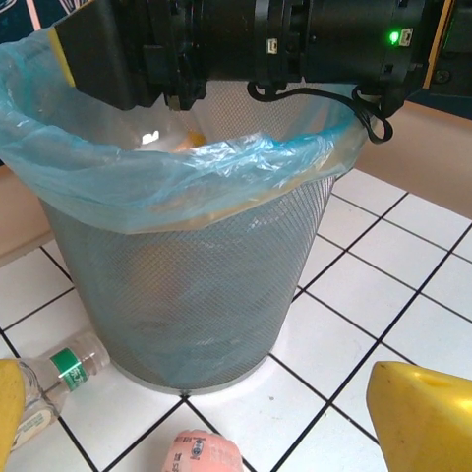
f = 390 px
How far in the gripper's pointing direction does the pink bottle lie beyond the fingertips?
0.114 m
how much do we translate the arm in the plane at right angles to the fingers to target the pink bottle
Right by 0.007 m, down by 0.195 m
